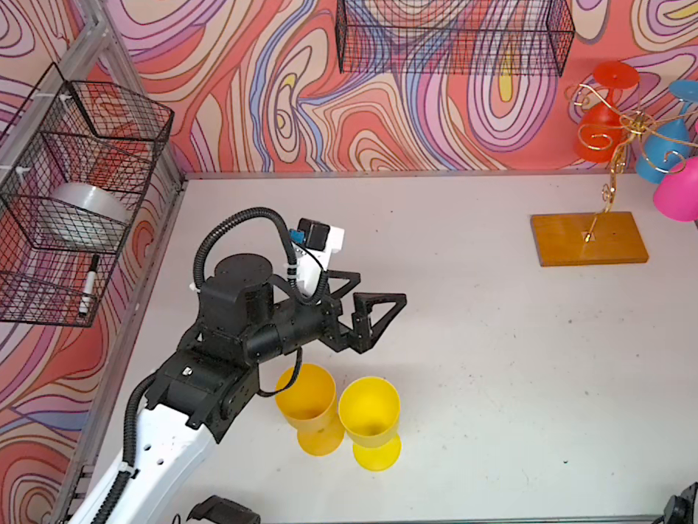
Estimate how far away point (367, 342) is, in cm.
61.1
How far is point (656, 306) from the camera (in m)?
1.024
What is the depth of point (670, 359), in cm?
95.6
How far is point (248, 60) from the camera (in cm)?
105.9
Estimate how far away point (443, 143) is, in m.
1.226
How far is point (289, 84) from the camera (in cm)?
110.8
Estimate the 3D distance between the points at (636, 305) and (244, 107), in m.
0.884
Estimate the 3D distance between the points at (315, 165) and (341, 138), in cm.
10.5
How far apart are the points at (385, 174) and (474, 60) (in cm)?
33.7
